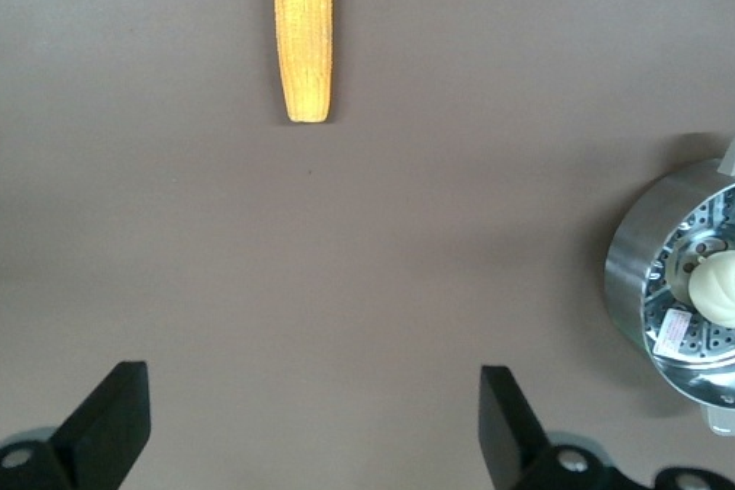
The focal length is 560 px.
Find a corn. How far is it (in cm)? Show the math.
Pixel: (302, 34)
Edge pixels: (276, 34), (332, 32)
Span in the image = sqrt((332 - 276)**2 + (34 - 32)**2) = 56 px
Real span ~ 4.9 cm
Distance = focal length * real span / span in the image = 560 * 4.9 / 56 = 49.0 cm
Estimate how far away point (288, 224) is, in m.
0.566
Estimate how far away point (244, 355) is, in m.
0.594
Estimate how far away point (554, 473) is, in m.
0.101
